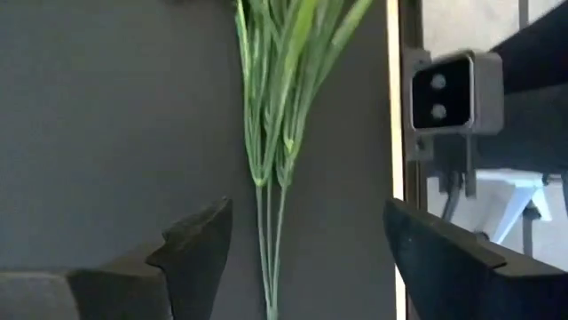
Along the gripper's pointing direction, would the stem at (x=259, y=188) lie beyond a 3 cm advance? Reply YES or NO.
YES
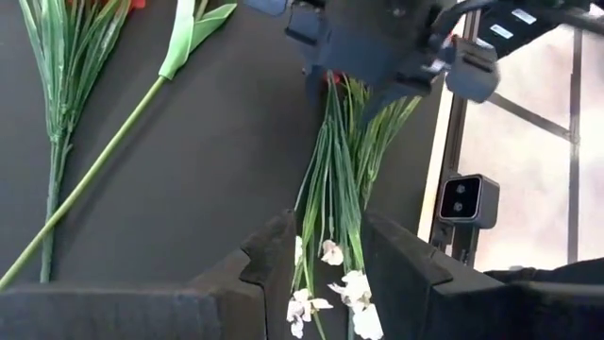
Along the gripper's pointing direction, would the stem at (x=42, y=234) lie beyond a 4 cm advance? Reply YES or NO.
YES
